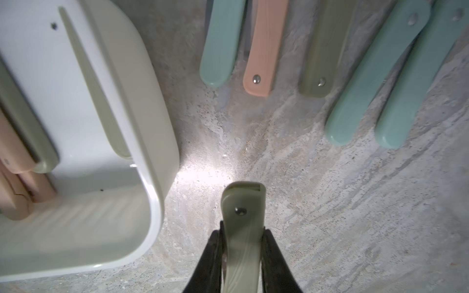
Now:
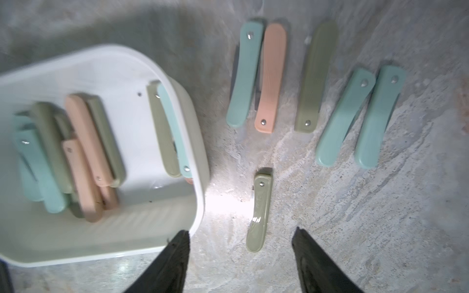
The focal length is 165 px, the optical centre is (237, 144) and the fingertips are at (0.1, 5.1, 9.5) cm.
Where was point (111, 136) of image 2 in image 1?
[21, 98]
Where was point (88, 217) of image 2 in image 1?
[9, 214]
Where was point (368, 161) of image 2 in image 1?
[395, 140]
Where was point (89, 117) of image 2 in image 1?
out of view
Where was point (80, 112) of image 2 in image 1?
out of view
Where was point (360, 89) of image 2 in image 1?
[404, 29]
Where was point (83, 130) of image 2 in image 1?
out of view
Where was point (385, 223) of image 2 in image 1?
[395, 210]
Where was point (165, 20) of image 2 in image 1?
out of view
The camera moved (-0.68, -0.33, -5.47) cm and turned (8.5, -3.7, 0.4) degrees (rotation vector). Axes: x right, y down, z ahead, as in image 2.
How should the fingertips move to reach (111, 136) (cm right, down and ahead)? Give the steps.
In image 1: (21, 98)
Lens distortion: small
With the camera's turn undone = (21, 98) rotated by (-8.5, 3.7, -0.4) degrees = (53, 127)
Parallax in x = 53 - 111 = -58 px
Pixels from centre = 53 - 237 = -184 px
Depth = (focal length * move right - pixels from centre * move ahead) / parallax = (165 * (-0.68) - (-184) * (-5.47)) / (-58) = (-112.2 - 1006.48) / (-58) = -1118.68 / (-58) = 19.3 cm
Right of the camera = (x - centre x) * depth / focal length = (111 - 237) * 19.3 / 165 = -14.7 cm
Down from the camera = (y - centre y) * depth / focal length = (136 - 144) * 19.3 / 165 = -0.9 cm
Offset = (right, down, depth) - fingertips = (-14.7, -0.9, 19.3) - (0.1, 5.1, 9.5) = (-14.8, -6.0, 9.8) cm
Between the fingers? no
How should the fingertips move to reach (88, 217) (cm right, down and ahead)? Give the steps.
In image 1: (9, 214)
Lens distortion: small
With the camera's turn undone = (9, 214) rotated by (-8.5, 3.7, -0.4) degrees = (23, 239)
Parallax in x = 23 - 88 = -65 px
Pixels from centre = 23 - 237 = -214 px
Depth = (focal length * move right - pixels from centre * move ahead) / parallax = (165 * (-0.68) - (-214) * (-5.47)) / (-65) = (-112.2 - 1170.58) / (-65) = -1282.78 / (-65) = 19.7 cm
Right of the camera ~ -17.9 cm
Down from the camera ~ 8.2 cm
Offset = (right, down, depth) - fingertips = (-17.9, 8.2, 19.7) - (0.1, 5.1, 9.5) = (-18.0, 3.1, 10.2) cm
Between the fingers? no
